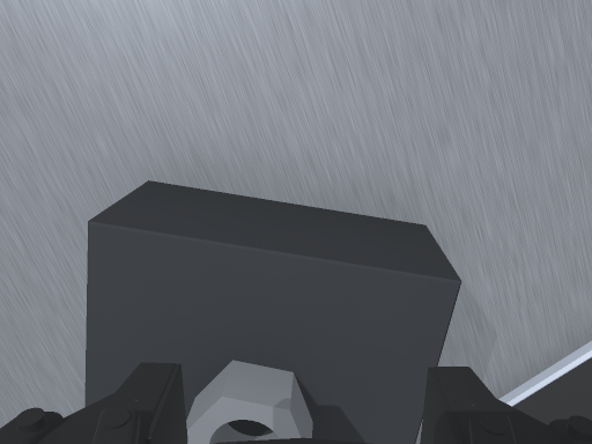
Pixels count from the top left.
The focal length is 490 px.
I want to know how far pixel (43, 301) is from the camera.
~24.1 cm
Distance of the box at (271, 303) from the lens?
~16.7 cm
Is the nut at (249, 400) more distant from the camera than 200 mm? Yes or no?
no
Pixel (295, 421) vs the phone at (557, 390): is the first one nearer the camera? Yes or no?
yes
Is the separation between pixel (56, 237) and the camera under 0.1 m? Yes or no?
no
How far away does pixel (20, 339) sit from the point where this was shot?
~24.9 cm
